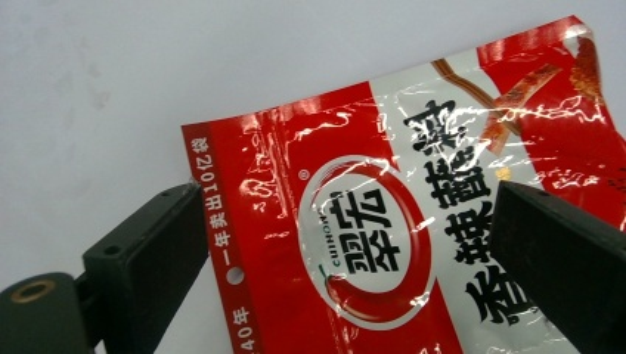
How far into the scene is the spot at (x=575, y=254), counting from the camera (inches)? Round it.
3
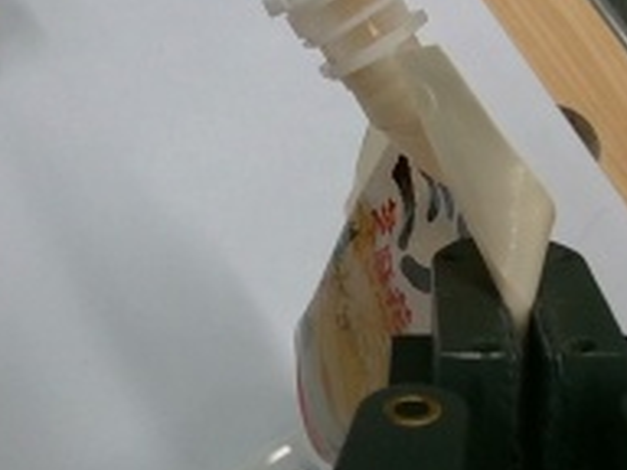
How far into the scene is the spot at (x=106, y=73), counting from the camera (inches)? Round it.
14
